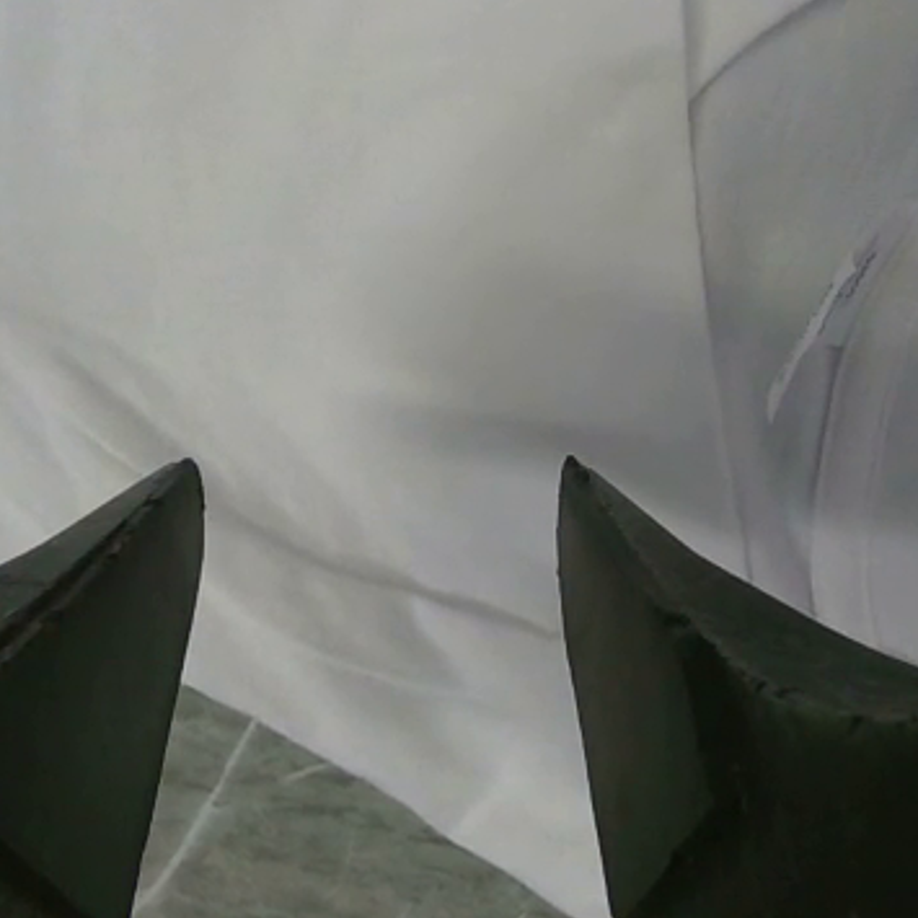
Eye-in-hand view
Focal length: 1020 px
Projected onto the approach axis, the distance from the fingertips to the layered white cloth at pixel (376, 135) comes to 2.6 in.
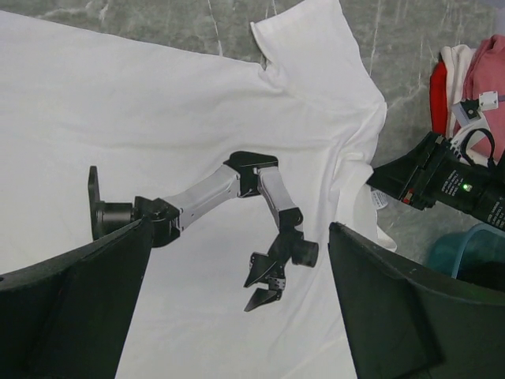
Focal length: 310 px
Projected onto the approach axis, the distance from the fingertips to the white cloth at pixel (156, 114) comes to 8.9 in.
